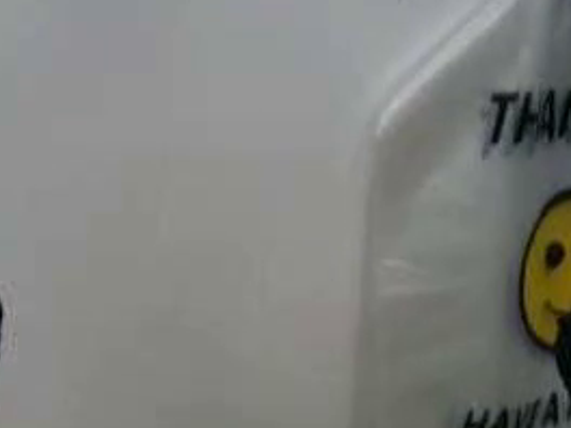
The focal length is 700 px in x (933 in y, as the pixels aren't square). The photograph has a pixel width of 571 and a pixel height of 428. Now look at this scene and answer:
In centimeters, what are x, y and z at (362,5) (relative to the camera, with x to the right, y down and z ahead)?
(4.4, -9.2, 43.7)

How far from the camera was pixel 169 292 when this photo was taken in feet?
1.407

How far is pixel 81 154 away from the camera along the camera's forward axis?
406 millimetres

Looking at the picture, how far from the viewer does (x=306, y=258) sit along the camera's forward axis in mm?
447

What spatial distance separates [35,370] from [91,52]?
147 mm

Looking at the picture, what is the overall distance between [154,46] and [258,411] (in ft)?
0.601

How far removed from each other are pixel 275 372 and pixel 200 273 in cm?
7.1

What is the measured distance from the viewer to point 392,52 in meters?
0.445

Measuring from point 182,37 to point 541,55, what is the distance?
0.718 feet

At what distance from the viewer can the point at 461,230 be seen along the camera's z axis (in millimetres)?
454

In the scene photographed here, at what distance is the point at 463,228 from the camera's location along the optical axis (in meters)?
0.454

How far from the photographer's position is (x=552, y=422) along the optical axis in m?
0.491

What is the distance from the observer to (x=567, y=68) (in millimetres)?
462

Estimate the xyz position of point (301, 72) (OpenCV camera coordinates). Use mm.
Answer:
(9, -62, 433)

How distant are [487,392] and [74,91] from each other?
0.300 m

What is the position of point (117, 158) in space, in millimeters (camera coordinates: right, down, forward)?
(-99, -24, 412)

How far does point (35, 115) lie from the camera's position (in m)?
0.397
